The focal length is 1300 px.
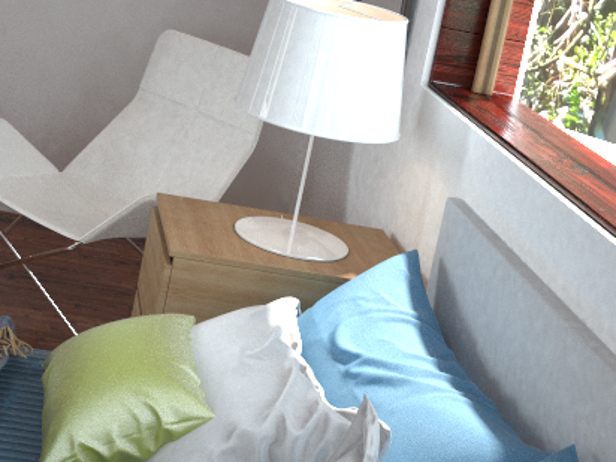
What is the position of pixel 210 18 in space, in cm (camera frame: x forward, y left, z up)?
(449, 33, 72)

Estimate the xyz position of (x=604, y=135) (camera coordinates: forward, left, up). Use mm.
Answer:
(2742, -593, 199)

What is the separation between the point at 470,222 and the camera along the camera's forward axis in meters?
2.91

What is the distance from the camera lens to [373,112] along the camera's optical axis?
3.03 meters

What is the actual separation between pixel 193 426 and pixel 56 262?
1.99 metres

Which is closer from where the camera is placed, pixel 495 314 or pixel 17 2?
pixel 495 314

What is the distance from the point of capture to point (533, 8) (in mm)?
3167

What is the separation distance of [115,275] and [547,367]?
6.77ft

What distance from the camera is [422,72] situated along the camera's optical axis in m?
3.47

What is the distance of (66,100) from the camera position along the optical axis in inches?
177

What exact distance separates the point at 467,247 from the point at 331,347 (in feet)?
1.36

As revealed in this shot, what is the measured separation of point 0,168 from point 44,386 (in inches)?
55.3

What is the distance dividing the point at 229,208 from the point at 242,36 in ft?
4.20

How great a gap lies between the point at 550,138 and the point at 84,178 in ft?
5.39

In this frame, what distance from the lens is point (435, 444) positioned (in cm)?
234

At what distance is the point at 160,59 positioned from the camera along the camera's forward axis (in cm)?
413

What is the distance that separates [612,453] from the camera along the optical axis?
7.24 feet

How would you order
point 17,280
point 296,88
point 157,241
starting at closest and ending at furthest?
point 296,88 < point 157,241 < point 17,280

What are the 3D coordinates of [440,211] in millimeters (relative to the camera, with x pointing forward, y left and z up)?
(3212, -309, 52)

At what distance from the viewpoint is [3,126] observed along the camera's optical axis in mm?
3883

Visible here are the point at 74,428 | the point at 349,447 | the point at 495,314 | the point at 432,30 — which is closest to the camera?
the point at 349,447

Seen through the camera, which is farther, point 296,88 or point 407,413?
point 296,88

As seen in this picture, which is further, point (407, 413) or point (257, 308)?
point (257, 308)
